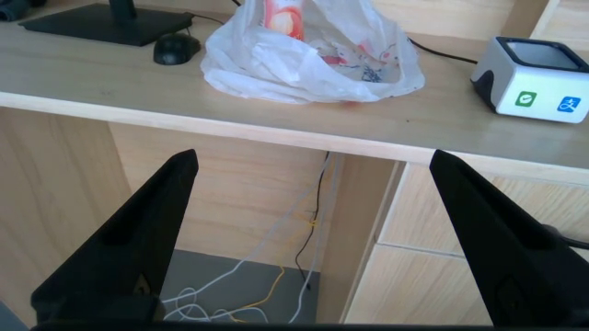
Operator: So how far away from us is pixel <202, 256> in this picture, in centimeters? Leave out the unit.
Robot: 117.5
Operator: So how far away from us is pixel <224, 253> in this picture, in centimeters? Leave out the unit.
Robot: 118.1
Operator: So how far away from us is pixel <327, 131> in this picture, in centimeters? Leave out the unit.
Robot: 30.8
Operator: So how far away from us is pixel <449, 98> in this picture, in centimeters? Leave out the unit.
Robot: 37.5
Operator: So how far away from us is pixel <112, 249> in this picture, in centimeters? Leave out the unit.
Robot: 7.6
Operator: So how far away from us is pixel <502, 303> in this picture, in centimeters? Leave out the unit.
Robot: 8.3
